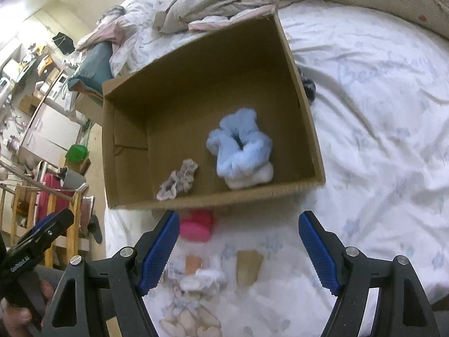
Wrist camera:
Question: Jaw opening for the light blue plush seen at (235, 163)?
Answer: 0.063 meters

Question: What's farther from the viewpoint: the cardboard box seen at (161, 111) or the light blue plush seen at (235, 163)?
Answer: the cardboard box

